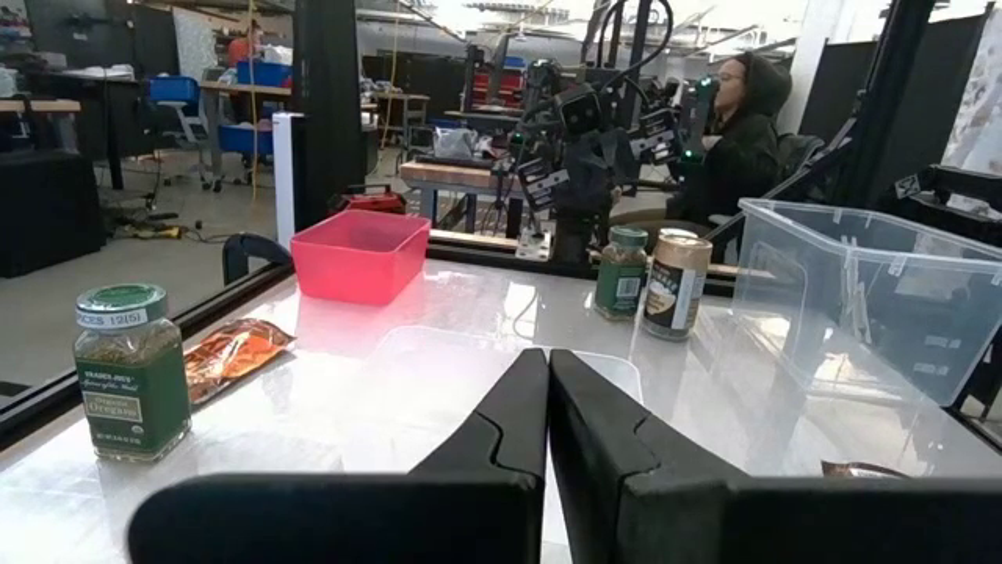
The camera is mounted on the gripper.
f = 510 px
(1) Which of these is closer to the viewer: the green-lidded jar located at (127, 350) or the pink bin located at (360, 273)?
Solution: The green-lidded jar
